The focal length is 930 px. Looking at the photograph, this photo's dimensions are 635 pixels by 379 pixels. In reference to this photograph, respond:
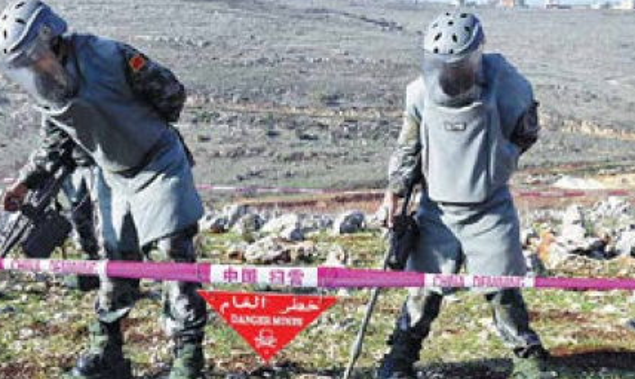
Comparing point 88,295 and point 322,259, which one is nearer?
point 88,295

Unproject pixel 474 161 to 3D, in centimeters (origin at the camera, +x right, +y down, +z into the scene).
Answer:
(98, -18, 583)

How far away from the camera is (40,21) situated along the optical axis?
208 inches

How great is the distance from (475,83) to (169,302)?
231 cm

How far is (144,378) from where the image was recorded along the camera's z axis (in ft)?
22.2

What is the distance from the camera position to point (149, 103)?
572 centimetres

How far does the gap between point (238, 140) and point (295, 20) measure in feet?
126

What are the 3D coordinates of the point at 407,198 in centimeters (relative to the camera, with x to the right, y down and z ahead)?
(59, 6, 616)

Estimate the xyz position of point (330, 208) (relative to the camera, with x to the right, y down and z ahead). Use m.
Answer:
(0.32, 0.50, 24.07)

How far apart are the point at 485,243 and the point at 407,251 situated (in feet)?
1.81

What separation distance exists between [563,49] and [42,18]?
75.8 metres

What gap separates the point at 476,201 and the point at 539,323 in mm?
3003

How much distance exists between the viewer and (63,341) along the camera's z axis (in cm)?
770

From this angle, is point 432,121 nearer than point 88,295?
Yes

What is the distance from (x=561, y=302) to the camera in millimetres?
9352

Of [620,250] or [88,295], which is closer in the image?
[88,295]

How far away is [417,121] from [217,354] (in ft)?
8.69

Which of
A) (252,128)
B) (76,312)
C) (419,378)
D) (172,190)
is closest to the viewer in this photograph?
(172,190)

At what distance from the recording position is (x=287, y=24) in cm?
6692

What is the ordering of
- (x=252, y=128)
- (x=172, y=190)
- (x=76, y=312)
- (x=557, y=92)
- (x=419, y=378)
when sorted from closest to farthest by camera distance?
(x=172, y=190) < (x=419, y=378) < (x=76, y=312) < (x=252, y=128) < (x=557, y=92)

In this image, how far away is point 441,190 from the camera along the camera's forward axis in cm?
598

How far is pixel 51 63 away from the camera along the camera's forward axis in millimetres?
5346

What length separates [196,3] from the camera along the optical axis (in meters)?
70.7
